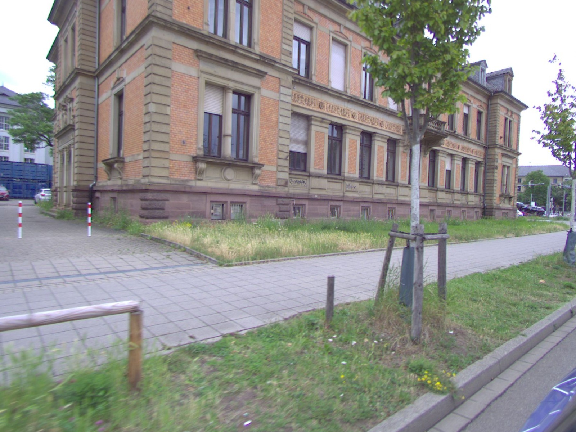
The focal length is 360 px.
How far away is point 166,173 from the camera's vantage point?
11680 mm

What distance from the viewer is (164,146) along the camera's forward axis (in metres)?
11.6

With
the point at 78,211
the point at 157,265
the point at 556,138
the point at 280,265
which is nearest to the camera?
the point at 157,265

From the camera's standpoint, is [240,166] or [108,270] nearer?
[108,270]

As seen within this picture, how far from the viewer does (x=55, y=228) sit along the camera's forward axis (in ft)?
38.5

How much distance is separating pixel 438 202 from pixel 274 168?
50.9ft

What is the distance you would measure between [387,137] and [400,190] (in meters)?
3.32

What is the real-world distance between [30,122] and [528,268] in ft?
154

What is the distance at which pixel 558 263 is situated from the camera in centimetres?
936

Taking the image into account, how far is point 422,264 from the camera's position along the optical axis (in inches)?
333

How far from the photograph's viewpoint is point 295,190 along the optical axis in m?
16.6

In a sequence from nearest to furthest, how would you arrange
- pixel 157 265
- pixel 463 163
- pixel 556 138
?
pixel 157 265 < pixel 556 138 < pixel 463 163

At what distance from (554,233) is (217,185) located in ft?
66.5

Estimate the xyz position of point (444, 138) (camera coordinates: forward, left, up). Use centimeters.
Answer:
(2358, -1021, 487)

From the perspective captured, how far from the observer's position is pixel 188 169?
12.2m

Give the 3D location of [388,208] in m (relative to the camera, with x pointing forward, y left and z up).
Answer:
(21.83, -6.08, 0.44)

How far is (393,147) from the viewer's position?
22789 mm

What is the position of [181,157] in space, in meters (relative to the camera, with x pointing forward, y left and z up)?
(12.07, 3.62, 1.93)

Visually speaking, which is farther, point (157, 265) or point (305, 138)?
point (305, 138)

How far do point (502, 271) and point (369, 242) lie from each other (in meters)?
3.55

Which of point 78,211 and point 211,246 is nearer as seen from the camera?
point 211,246

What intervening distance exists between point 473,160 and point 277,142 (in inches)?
851

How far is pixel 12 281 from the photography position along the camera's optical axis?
5169mm
